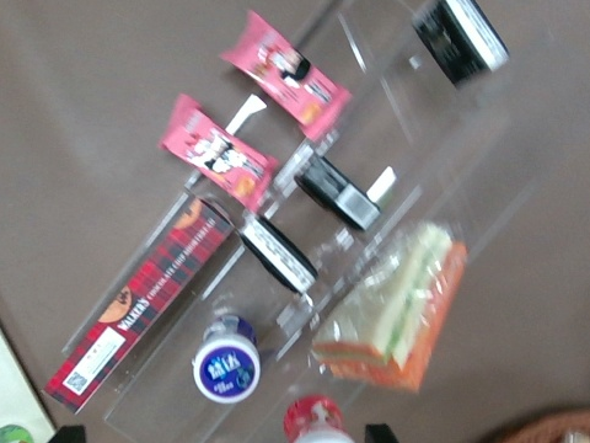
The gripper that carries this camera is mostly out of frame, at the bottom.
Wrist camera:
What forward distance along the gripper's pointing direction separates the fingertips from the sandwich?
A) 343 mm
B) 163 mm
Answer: B
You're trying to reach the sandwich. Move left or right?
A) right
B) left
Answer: A
